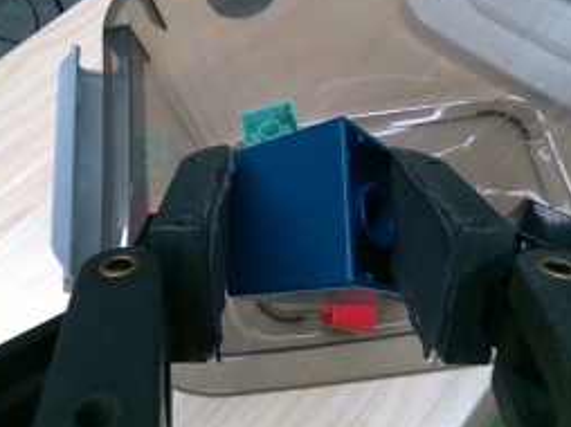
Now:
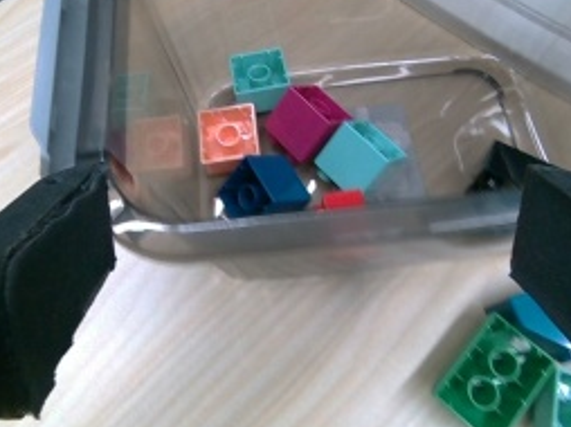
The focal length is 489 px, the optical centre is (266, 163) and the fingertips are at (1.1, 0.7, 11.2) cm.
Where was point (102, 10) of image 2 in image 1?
[117, 93]
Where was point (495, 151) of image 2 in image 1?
[526, 211]
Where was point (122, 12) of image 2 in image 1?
[138, 92]
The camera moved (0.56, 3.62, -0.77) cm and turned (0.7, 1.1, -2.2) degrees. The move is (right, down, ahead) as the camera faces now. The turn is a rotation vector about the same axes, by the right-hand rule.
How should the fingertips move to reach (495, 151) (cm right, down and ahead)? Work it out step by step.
Match in image 1: (526, 211)
Lens distortion: small
Corrected for the turn = (526, 211) rotated by (-0.7, -1.1, 2.2) degrees = (512, 226)
Disparity in y = 226 - 151 = 75 px
Pixels from centre = 226 - 163 = 63 px
Depth = (focal length × move down - pixels from centre × move ahead) / disparity = (489 × 3.62 - 63 × (-0.77)) / 75 = (1770.18 - (-48.51)) / 75 = 1818.69 / 75 = 24.2 cm
Right of the camera = (x - centre x) × depth / focal length = (495 - 266) × 24.2 / 489 = 11.3 cm
Down from the camera = (y - centre y) × depth / focal length = (151 - 163) × 24.2 / 489 = -0.6 cm
Offset = (right, down, depth) - fingertips = (11.3, -0.6, 24.2) - (1.1, 0.7, 11.2) = (10.2, -1.3, 13.0) cm
Is that point where the fingertips would close? no
